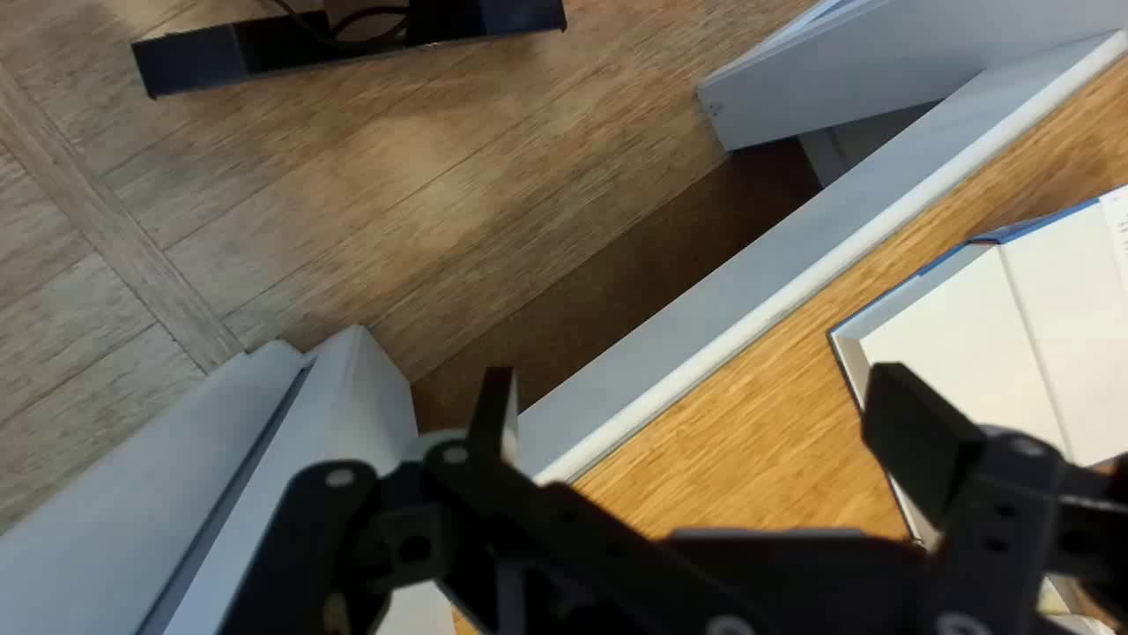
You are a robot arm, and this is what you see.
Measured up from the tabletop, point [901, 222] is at 0.000 m.
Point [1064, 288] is 0.046 m above the tabletop.
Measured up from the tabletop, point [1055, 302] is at 0.042 m.
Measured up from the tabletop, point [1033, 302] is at 0.035 m.
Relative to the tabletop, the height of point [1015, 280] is 0.034 m.
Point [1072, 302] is 0.046 m above the tabletop.
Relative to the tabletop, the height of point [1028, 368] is 0.026 m.
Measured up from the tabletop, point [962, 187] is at 0.000 m.
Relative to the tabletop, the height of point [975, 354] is 0.028 m.
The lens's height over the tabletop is 0.451 m.
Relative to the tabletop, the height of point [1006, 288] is 0.030 m.
